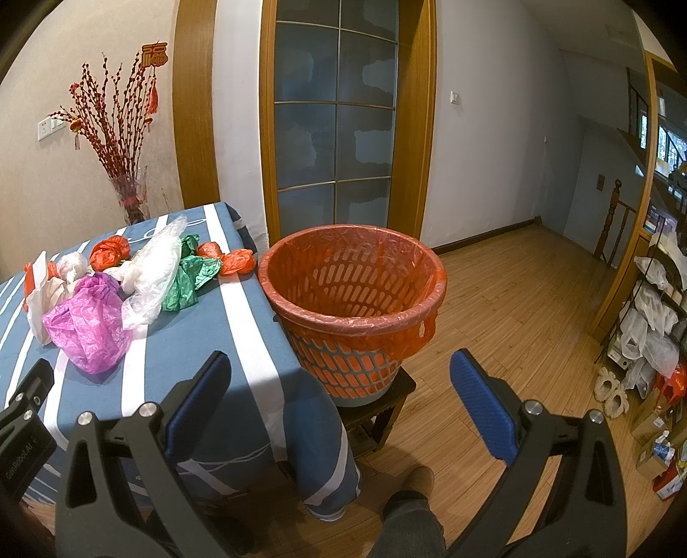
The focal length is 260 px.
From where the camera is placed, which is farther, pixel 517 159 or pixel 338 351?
pixel 517 159

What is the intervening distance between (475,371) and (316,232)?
434 mm

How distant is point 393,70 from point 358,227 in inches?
61.60

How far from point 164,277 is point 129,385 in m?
0.135

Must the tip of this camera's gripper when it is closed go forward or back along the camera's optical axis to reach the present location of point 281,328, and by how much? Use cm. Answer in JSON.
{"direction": "forward", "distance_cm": 13.8}

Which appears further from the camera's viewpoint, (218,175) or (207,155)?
(218,175)

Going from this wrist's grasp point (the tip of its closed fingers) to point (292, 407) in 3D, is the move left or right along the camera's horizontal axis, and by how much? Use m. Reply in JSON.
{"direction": "left", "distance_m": 0.051}

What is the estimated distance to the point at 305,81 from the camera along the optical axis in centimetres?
114.7

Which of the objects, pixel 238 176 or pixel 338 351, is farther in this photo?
pixel 238 176

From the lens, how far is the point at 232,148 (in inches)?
36.42

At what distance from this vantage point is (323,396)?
25.6 cm

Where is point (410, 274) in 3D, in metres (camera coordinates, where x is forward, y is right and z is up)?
(0.472, 0.126, 0.011)

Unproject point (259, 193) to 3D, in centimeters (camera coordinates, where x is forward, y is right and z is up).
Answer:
(109.0, -36.7, 38.7)

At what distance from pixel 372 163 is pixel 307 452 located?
5.624ft

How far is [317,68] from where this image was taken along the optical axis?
3.691 feet

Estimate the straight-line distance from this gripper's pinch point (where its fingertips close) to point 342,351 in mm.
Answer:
195

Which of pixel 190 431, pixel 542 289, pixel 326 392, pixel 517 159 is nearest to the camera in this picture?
pixel 190 431

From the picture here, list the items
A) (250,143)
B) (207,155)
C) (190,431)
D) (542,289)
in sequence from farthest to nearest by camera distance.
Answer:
(542,289), (250,143), (207,155), (190,431)

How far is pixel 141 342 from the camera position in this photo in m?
0.224

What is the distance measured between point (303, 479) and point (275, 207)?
1.079m

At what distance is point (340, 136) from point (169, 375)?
5.187 feet

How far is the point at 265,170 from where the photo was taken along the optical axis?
3.404 ft

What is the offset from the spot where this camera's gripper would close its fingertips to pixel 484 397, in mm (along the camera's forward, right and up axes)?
(-54, 48, -4)

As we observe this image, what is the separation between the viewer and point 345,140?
1.469 meters

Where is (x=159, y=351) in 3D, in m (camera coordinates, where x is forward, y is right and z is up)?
(0.219, -0.191, -0.074)

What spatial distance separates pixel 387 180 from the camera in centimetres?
177.9

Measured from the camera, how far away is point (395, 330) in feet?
0.961
